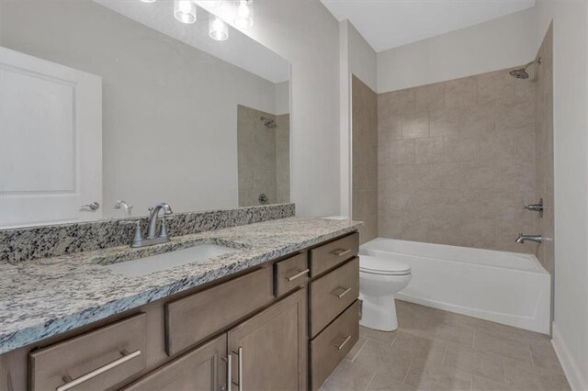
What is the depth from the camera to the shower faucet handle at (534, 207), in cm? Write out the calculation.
Edge pixels: (523, 207), (543, 207)
True span across the line of sight ≈ 15.6 cm
Span in the image = 543 − 523 = 20 px
Focal length ≈ 290 px
Depth = focal length × true span / span in the image = 290 × 15.6 / 20 = 226.2 cm
